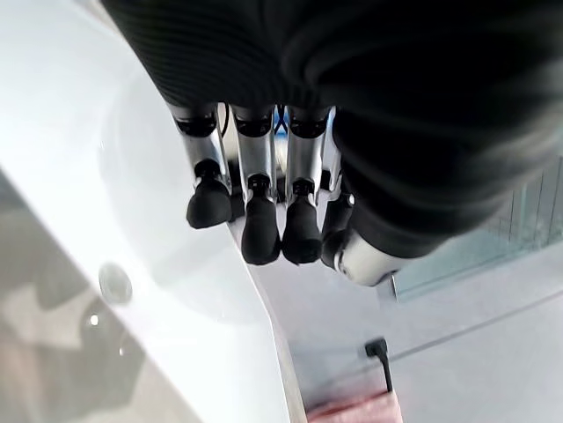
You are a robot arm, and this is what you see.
Pixel (417, 330) — depth?
86.4 centimeters
Pixel (255, 181) — depth?
15.5 centimeters
Pixel (389, 249) — depth?
8.8 centimeters
Pixel (247, 70) — depth?
6.4 centimeters
